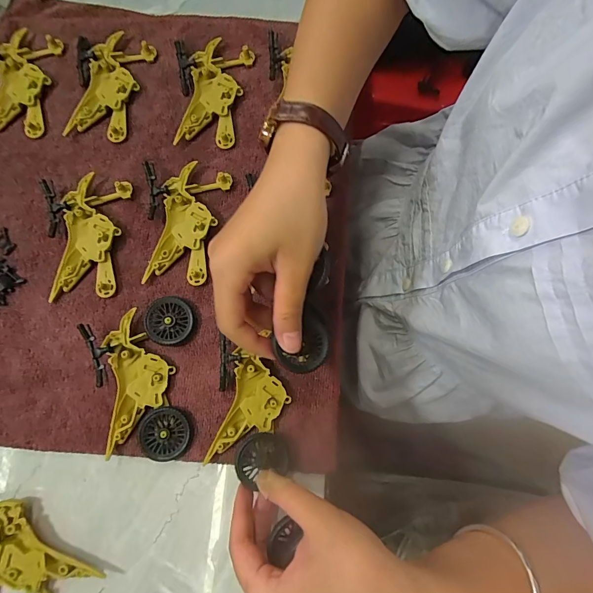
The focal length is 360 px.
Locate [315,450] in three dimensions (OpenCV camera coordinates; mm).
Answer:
(14, 113, 264)

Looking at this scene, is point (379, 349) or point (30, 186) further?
point (379, 349)

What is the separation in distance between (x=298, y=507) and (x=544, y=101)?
0.847 ft

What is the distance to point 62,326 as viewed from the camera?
0.282 meters

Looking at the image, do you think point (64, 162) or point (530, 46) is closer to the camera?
point (530, 46)

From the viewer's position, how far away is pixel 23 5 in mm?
334

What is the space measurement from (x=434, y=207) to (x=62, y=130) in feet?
1.086

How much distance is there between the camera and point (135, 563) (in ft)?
0.850

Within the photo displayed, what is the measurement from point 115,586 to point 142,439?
10.4 centimetres

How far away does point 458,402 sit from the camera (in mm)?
384

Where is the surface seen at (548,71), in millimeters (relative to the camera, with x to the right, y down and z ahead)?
(126, -113, 180)

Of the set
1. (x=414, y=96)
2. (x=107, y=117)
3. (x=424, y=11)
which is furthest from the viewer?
(x=414, y=96)

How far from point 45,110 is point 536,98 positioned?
376 millimetres

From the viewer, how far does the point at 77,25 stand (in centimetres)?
33.1

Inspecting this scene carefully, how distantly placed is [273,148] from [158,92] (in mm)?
178

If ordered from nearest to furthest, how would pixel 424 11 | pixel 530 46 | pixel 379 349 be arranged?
pixel 530 46
pixel 424 11
pixel 379 349

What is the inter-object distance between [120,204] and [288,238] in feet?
0.600

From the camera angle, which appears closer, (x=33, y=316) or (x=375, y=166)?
(x=33, y=316)

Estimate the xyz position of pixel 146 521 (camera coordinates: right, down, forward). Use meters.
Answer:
(-0.111, 0.166, 0.266)

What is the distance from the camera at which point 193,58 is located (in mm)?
318

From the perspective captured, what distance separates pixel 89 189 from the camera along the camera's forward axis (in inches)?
11.81

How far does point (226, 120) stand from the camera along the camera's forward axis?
0.314m

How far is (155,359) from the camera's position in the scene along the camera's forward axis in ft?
0.898
